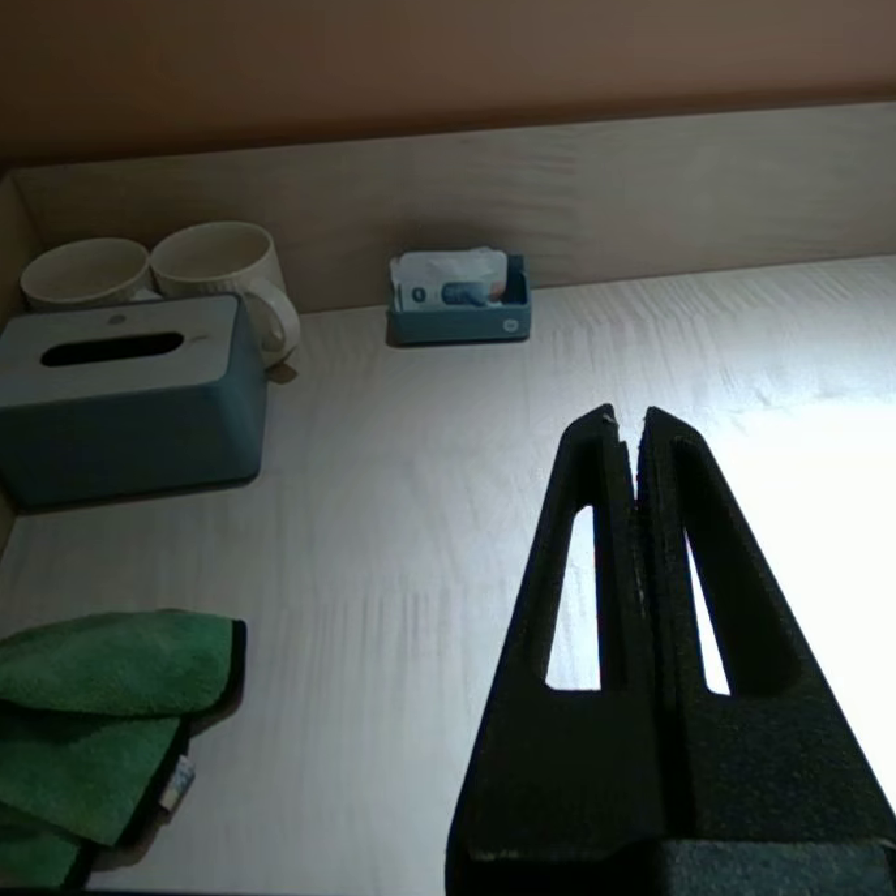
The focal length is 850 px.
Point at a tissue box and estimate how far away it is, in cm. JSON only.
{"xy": [114, 391], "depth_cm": 51.3}
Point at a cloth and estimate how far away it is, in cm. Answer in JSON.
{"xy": [63, 724], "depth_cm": 39.8}
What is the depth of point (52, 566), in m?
0.531
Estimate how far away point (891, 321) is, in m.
0.733
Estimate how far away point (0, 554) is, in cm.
53.5
